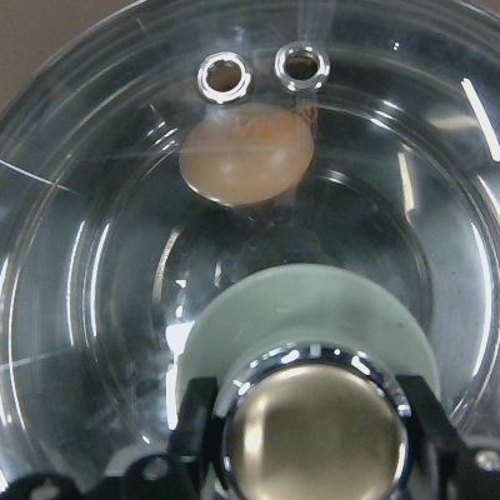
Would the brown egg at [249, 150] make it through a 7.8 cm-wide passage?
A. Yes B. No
A
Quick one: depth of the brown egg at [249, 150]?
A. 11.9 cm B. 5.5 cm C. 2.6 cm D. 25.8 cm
D
